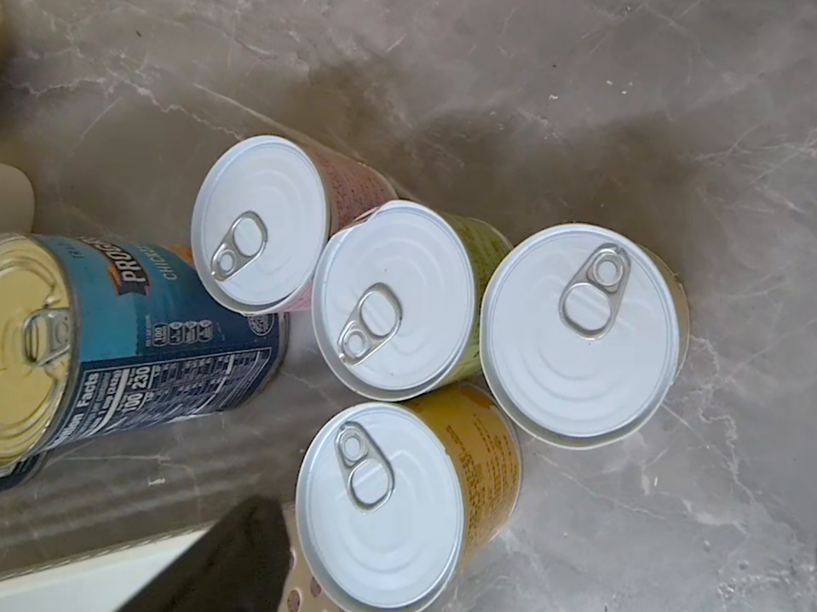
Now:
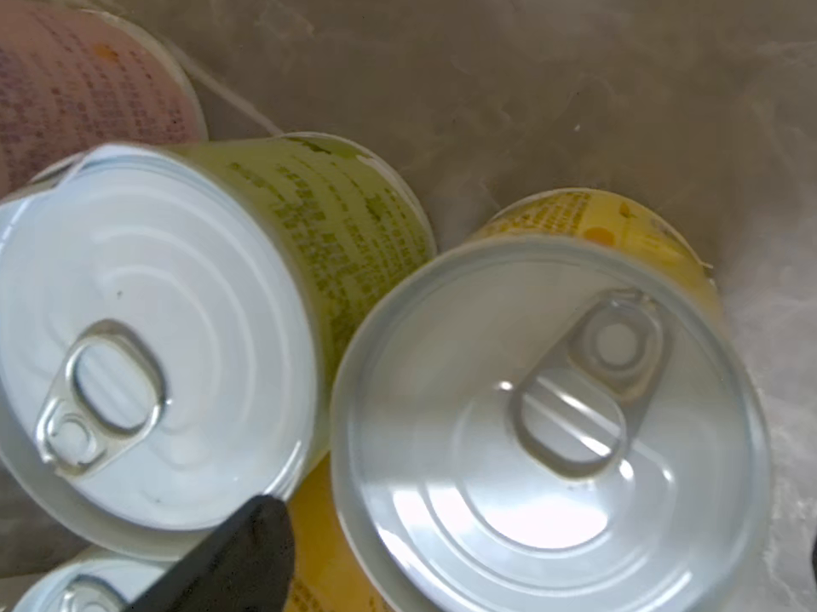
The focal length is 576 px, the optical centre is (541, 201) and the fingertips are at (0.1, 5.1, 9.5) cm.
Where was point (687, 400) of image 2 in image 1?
[639, 294]
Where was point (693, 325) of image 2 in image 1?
[639, 260]
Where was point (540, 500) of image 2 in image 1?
[575, 352]
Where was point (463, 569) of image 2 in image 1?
[538, 392]
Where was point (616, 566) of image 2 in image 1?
[610, 384]
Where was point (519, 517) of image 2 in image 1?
[564, 361]
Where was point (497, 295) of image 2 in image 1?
[554, 252]
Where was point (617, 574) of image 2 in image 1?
[610, 389]
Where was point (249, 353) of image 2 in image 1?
[442, 294]
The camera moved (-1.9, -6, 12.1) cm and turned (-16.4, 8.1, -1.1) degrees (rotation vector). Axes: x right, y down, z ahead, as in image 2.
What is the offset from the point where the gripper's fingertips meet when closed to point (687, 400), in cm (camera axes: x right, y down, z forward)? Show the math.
Same point in image 1: (639, 294)
Lens distortion: small
Corrected for the turn = (639, 294) rotated by (16.4, -8.1, 1.1) degrees = (556, 129)
Shift in y = 129 − 400 = -271 px
Pixels from centre = 129 − 201 = -72 px
Depth = (focal length × move down − pixels from centre × move ahead) ÷ shift = (576 × (-6) − (-72) × 12.1) ÷ (-271) = (-3456 − (-871.2)) ÷ (-271) = -2584.8 ÷ (-271) = 9.5 cm
Right of the camera ≈ 2.4 cm
Down from the camera ≈ 3.1 cm
From the fingertips = (right, down, depth) − fingertips = (2.4, 3.1, 9.5) − (0.1, 5.1, 9.5) = (2.3, -2.0, 0.0) cm
Would closing now pinch that exact spot? maybe
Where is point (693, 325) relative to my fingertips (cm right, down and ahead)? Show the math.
Same point in image 1: (639, 260)
Lens distortion: small
Corrected for the turn = (639, 260) rotated by (16.4, -8.1, 1.1) degrees = (557, 95)
Shift in y = 95 − 325 = -230 px
Pixels from centre = 95 − 201 = -106 px
Depth = (focal length × move down − pixels from centre × move ahead) ÷ shift = (576 × (-6) − (-106) × 12.1) ÷ (-230) = (-3456 − (-1282.6)) ÷ (-230) = -2173.4 ÷ (-230) = 9.4 cm
Right of the camera = (x − centre x) × depth ÷ focal length = (693 − 541) × 9.4 ÷ 576 = 2.5 cm
Down from the camera = (y − centre y) × depth ÷ focal length = (325 − 201) × 9.4 ÷ 576 = 2.0 cm
From the fingertips = (right, down, depth) − fingertips = (2.5, 2.0, 9.4) − (0.1, 5.1, 9.5) = (2.4, -3.1, -0.1) cm
Would closing now pinch that exact spot? no
